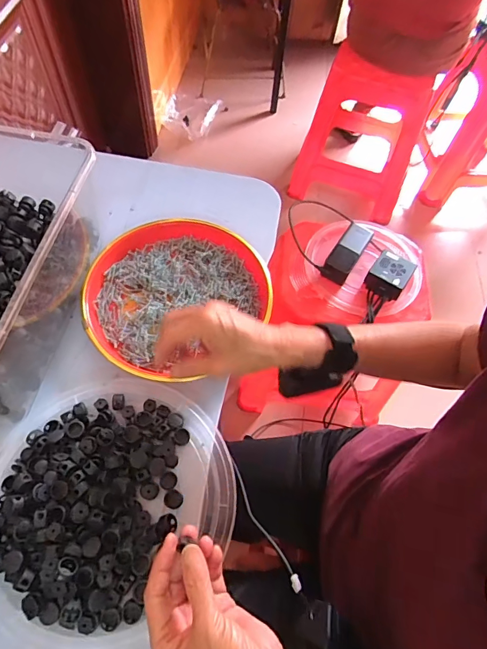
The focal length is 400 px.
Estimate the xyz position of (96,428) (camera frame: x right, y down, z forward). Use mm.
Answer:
(-149, 105, 409)

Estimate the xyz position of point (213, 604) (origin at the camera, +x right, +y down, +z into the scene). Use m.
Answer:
(-0.021, 0.200, 0.287)

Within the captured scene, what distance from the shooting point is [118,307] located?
492 mm

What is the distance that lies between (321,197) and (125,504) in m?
1.40

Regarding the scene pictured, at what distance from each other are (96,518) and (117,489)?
0.03m

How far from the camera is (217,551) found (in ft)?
1.07

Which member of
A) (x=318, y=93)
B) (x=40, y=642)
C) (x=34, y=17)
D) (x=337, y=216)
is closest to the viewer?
(x=40, y=642)

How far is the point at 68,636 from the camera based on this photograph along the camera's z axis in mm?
330

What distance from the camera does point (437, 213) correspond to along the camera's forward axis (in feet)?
5.39

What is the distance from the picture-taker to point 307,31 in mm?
2157

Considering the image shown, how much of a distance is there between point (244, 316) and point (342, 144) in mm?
1666

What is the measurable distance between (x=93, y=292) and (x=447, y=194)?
155.9 centimetres

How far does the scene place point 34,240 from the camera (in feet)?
1.54

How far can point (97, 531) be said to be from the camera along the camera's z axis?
0.36 metres

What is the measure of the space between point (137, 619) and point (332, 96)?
1386mm

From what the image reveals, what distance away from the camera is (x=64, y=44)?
1.19 meters

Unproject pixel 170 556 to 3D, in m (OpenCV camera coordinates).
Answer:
(-0.056, 0.179, 0.311)

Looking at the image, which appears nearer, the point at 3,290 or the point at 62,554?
the point at 62,554

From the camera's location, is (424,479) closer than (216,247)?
Yes

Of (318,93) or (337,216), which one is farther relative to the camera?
(318,93)

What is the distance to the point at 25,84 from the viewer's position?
3.484 feet

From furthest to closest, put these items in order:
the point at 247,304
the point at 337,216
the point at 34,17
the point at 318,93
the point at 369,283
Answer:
the point at 318,93, the point at 34,17, the point at 337,216, the point at 369,283, the point at 247,304

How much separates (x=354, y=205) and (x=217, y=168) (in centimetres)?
65.7
